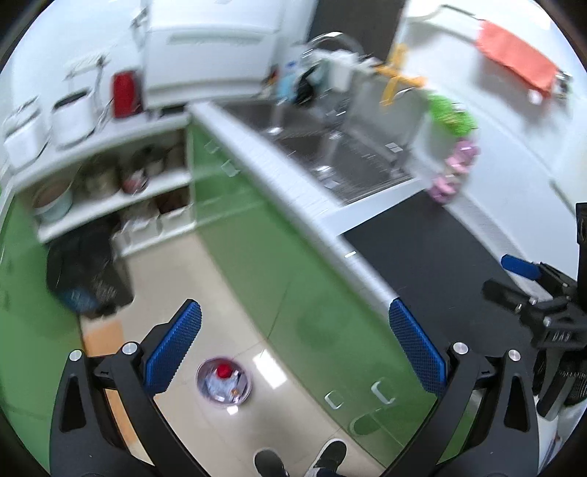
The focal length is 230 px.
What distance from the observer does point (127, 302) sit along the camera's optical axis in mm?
924

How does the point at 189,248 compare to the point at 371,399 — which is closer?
the point at 371,399

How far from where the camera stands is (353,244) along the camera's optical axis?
38.2 centimetres

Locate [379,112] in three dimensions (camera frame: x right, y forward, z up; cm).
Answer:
(32.9, 72.0, 47.7)

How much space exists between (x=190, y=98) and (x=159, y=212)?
664 mm

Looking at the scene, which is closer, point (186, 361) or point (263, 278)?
point (263, 278)

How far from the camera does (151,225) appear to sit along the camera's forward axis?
1.076 meters

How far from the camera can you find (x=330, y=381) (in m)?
0.618

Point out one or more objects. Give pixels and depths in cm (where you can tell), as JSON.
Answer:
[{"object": "orange mat", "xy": [102, 337]}, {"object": "dark pedal bin", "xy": [88, 279]}, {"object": "steel sink", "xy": [330, 154], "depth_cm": 64.3}, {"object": "small pink waste bin", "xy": [224, 381], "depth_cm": 77.3}]

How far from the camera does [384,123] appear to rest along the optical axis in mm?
726

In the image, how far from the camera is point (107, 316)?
2.777 ft

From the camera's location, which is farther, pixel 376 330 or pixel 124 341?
pixel 124 341

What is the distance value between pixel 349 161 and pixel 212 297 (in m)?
0.928

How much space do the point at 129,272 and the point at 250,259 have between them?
2.902 feet

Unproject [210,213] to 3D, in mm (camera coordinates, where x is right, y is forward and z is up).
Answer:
(-361, 941, 107)

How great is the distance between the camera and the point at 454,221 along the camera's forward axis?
0.547 m

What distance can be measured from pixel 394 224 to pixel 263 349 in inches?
33.44

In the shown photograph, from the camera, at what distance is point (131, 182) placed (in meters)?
0.879
